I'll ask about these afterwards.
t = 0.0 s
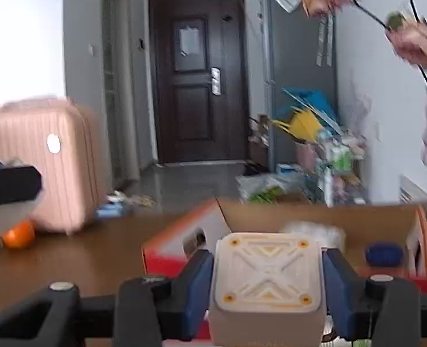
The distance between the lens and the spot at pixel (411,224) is 0.57 metres.
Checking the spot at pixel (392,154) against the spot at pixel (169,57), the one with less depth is the spot at pixel (392,154).
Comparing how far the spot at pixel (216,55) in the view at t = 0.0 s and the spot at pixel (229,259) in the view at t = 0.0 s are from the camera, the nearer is the spot at pixel (229,259) in the view at t = 0.0 s.
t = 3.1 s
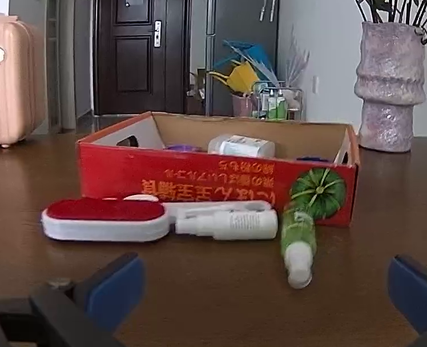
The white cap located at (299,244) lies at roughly 0.35 metres from the camera.
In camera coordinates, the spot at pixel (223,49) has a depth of 3.19 metres.
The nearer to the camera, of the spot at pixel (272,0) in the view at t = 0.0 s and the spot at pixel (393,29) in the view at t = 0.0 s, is the spot at pixel (393,29) in the view at t = 0.0 s.
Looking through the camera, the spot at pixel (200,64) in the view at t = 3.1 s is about 4.93 metres away.
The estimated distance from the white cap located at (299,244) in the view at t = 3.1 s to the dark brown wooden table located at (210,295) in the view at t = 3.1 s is 0.09 metres.
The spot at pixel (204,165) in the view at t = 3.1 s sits 0.46 metres from the camera.
